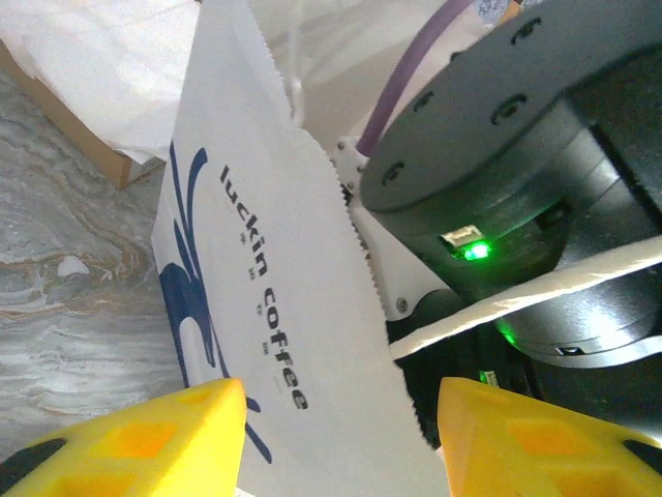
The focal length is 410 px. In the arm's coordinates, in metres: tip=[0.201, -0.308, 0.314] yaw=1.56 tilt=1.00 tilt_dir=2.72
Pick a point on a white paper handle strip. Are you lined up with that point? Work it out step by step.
White paper handle strip: at (622, 261)
Where the gripper would land, going straight down: (143, 424)
Offset right in the image ≈ 0.022 m
Offset up in the image ≈ 0.020 m
Image right, in the arm's axes = (cos(yaw), sin(yaw)) = (cos(1.56), sin(1.56)) = (0.011, 1.000)
Image up, in the arm's axes = (-sin(yaw), cos(yaw)) = (-1.000, 0.011)
Move = offset right × image right + offset up × image up = 0.022 × (0.011, 1.000) + 0.020 × (-1.000, 0.011) = (-0.020, 0.022) m
Goal = tip + move = (0.201, -0.308) + (-0.020, 0.022) = (0.181, -0.286) m
Distance to move = √((-0.020)² + 0.022²) = 0.030 m
Lined up (within 0.02 m)? 0.030 ≥ 0.02, so no
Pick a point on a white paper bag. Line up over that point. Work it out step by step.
White paper bag: at (288, 321)
Where the gripper would land, going straight down: (143, 424)
Offset right in the image ≈ 0.007 m
Offset up in the image ≈ 0.030 m
Image right, in the arm's axes = (cos(yaw), sin(yaw)) = (cos(1.56), sin(1.56)) = (0.011, 1.000)
Image up, in the arm's axes = (-sin(yaw), cos(yaw)) = (-1.000, 0.011)
Move = offset right × image right + offset up × image up = 0.007 × (0.011, 1.000) + 0.030 × (-1.000, 0.011) = (-0.030, 0.007) m
Goal = tip + move = (0.201, -0.308) + (-0.030, 0.007) = (0.171, -0.301) m
Distance to move = √((-0.030)² + 0.007²) = 0.031 m
Lined up before the move (within 0.02 m)? 0.031 ≥ 0.02, so no
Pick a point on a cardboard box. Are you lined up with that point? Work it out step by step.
Cardboard box: at (122, 170)
Where the gripper would land, going straight down: (143, 424)
Offset right in the image ≈ -0.061 m
Offset up in the image ≈ 0.196 m
Image right, in the arm's axes = (cos(yaw), sin(yaw)) = (cos(1.56), sin(1.56)) = (0.011, 1.000)
Image up, in the arm's axes = (-sin(yaw), cos(yaw)) = (-1.000, 0.011)
Move = offset right × image right + offset up × image up = -0.061 × (0.011, 1.000) + 0.196 × (-1.000, 0.011) = (-0.197, -0.059) m
Goal = tip + move = (0.201, -0.308) + (-0.197, -0.059) = (0.004, -0.367) m
Distance to move = √((-0.197)² + (-0.059)²) = 0.206 m
Lined up (within 0.02 m)? 0.206 ≥ 0.02, so no
